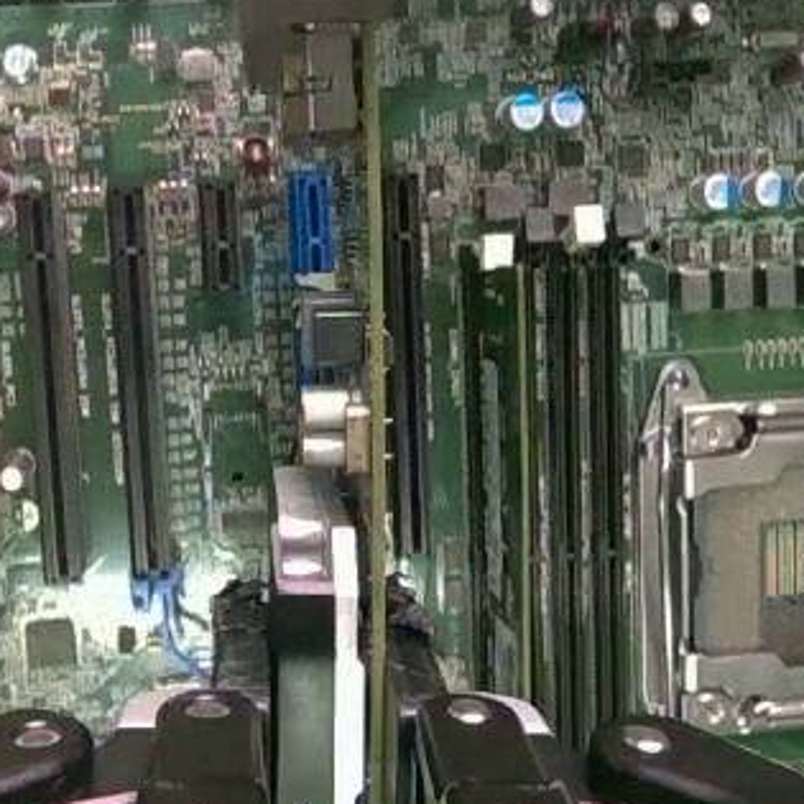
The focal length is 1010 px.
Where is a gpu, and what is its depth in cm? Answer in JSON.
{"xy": [315, 590], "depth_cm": 13.1}
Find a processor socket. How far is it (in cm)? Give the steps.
Pixel: (795, 552)
Endpoints: (788, 399), (788, 728)
Apparent size = 728 - 399 = 329 px
Real size ≈ 8.4 cm
Distance = focal length * real size / apparent size = 1010 * 8.4 / 329 = 25.8 cm
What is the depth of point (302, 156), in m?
0.235
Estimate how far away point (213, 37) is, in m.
0.233
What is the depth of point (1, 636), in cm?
24.1
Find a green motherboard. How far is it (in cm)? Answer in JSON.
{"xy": [144, 131], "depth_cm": 23.3}
